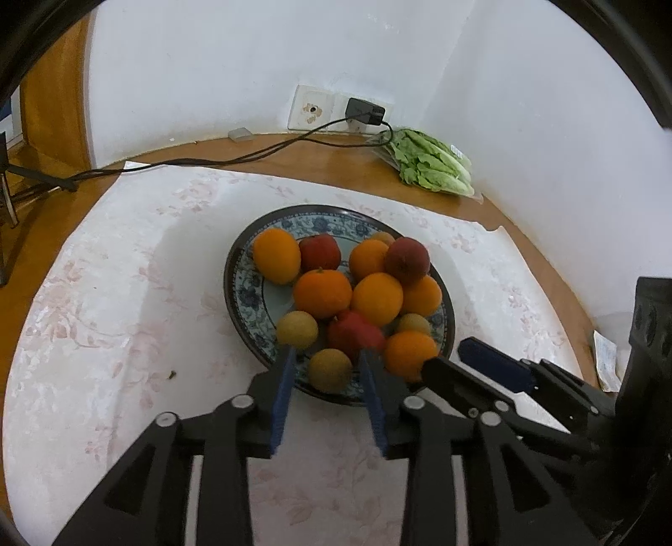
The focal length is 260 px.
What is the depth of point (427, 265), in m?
0.163
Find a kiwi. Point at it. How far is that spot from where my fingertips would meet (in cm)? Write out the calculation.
Where the fingertips would meet: pixel (325, 354), depth ~ 13.1 cm
Kiwi: pixel (297, 329), depth ~ 13.7 cm
Ahead = object depth - fingertip depth = 13.7 - 13.1 = 0.6 cm
Right of the fingertips ~ -1.5 cm
Down from the fingertips ~ -1.2 cm
Total distance = sqrt(ahead**2 + right**2 + down**2) = sqrt(0.6**2 + (-1.5)**2 + (-1.2)**2) = 2.0 cm
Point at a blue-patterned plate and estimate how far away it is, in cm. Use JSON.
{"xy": [255, 302], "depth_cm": 16.1}
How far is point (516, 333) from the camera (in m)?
0.231
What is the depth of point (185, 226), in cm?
19.5
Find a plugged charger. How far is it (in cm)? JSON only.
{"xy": [367, 112], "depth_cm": 37.1}
